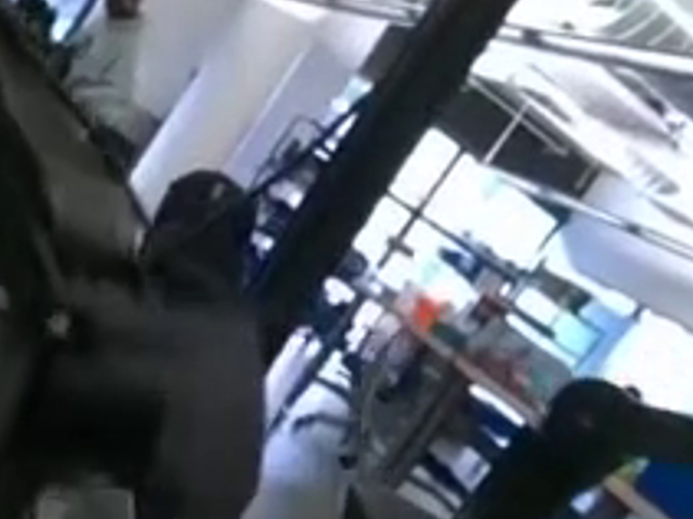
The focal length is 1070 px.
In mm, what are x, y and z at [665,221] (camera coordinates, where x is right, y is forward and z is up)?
(1493, 5577, 168)

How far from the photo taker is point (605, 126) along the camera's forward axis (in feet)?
17.946

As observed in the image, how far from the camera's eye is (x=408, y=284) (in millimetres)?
5351

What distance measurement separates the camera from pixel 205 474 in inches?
13.55

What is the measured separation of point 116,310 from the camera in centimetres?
36.7

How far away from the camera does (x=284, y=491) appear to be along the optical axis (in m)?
5.043

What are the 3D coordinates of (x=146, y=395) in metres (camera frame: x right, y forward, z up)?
(-0.066, 0.340, -0.044)

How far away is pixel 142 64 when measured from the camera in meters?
5.002

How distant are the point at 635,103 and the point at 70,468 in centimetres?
528.5

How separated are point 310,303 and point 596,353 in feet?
16.595

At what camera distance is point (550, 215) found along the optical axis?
18.142 feet

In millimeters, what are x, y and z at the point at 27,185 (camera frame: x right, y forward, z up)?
(-116, 376, 27)

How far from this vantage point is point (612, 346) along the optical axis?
5587mm

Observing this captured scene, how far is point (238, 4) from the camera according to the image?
199.69 inches

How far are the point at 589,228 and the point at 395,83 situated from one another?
198.21 inches
